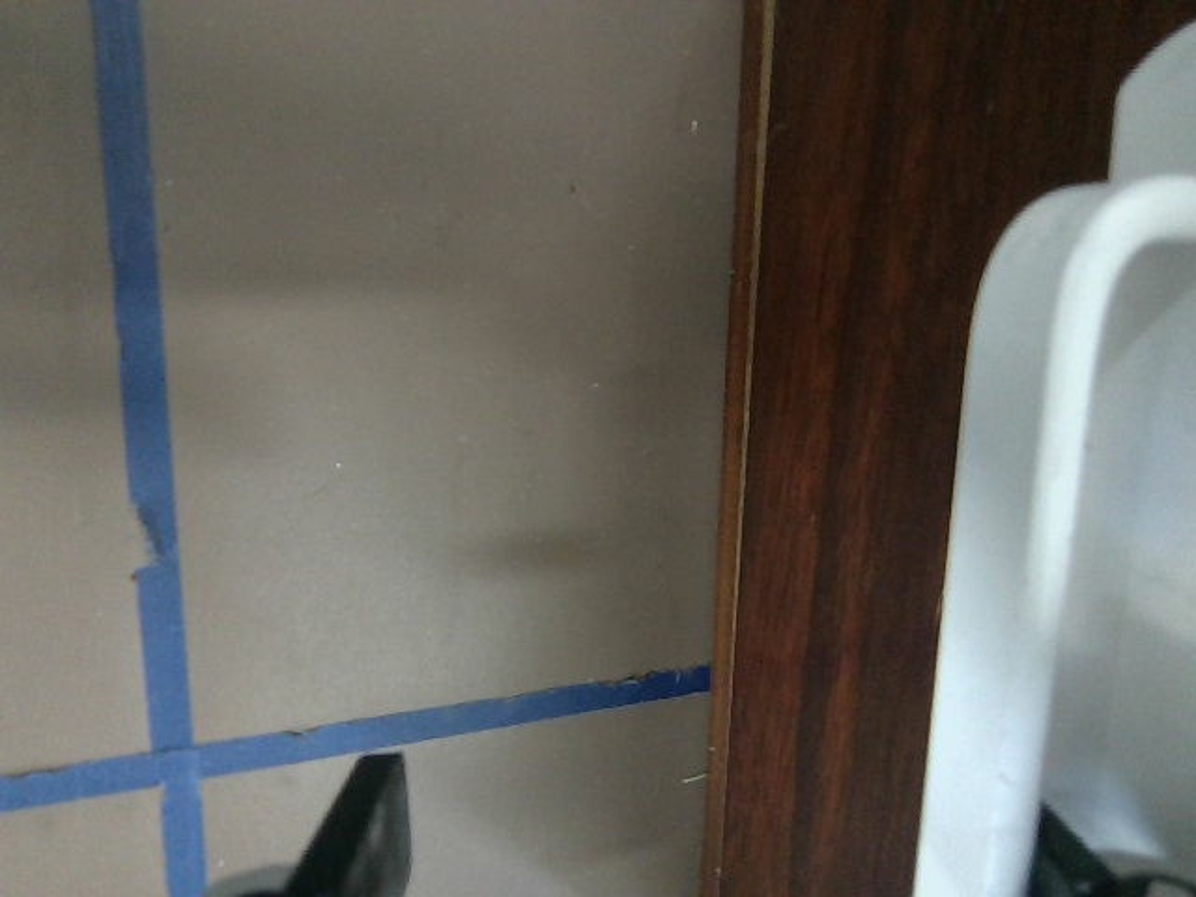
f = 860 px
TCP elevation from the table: 10.4 cm
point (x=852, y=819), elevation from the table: 7.5 cm
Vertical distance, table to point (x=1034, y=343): 14.1 cm
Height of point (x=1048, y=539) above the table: 14.9 cm
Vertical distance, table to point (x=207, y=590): 0.0 cm
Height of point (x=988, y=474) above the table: 13.6 cm
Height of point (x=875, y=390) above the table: 7.0 cm
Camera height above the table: 23.2 cm
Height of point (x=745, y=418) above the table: 1.6 cm
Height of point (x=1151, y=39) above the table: 12.8 cm
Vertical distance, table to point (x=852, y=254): 5.7 cm
